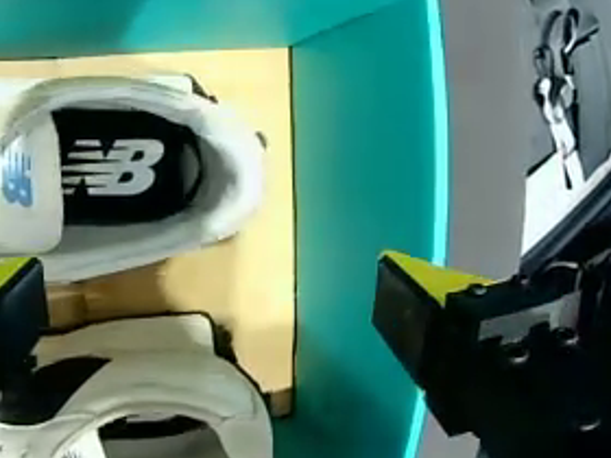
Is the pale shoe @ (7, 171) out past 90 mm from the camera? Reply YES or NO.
YES

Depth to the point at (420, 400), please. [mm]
It's 226 mm away.

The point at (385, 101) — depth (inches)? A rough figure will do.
Roughly 8 in from the viewpoint.

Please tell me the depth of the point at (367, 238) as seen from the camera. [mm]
247 mm or so.

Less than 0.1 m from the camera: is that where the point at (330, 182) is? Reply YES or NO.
NO

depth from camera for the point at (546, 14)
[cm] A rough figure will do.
About 161 cm from the camera.

